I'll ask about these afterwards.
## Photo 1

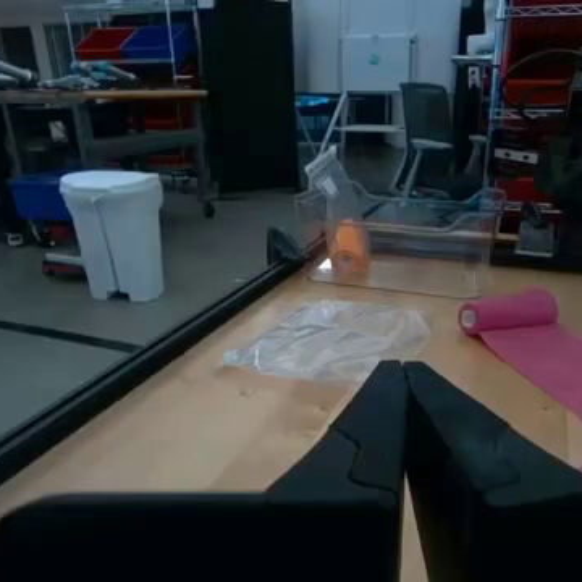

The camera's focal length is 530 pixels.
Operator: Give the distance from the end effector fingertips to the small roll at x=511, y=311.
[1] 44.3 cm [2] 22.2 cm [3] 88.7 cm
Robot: 1
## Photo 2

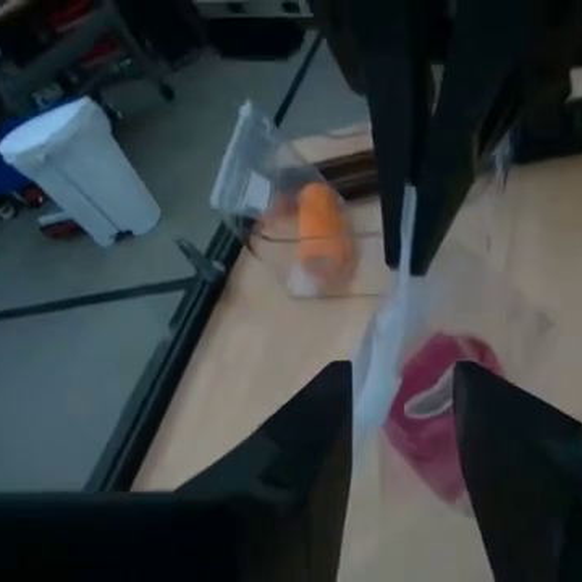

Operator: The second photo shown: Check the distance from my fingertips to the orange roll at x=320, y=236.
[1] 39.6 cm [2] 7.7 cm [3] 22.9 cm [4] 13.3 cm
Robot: 1
